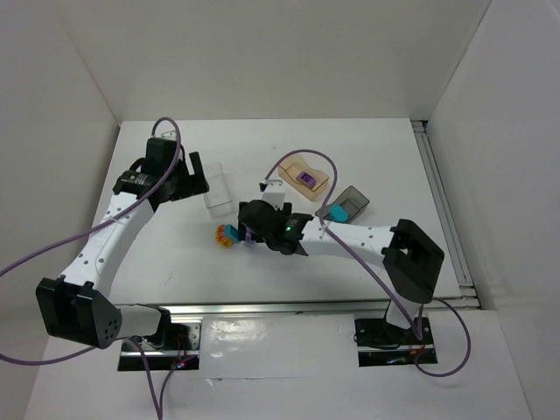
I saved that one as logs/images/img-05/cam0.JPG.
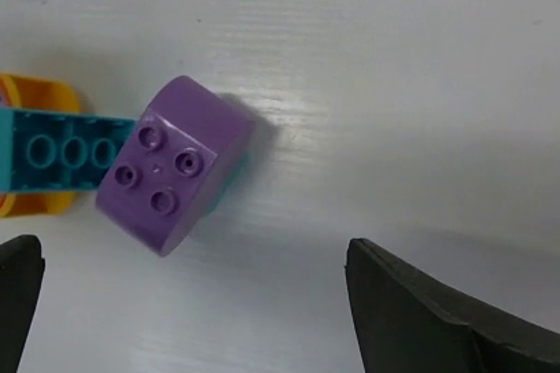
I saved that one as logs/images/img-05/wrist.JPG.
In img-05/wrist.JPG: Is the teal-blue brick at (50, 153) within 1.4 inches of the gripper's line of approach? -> no
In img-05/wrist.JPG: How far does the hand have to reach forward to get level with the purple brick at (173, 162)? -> Close to 1.7 inches.
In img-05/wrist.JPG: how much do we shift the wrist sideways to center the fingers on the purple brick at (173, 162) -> Roughly 0.3 inches left for the purple brick at (173, 162).
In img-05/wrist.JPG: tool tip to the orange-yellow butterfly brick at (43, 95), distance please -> Approximately 5.0 inches.
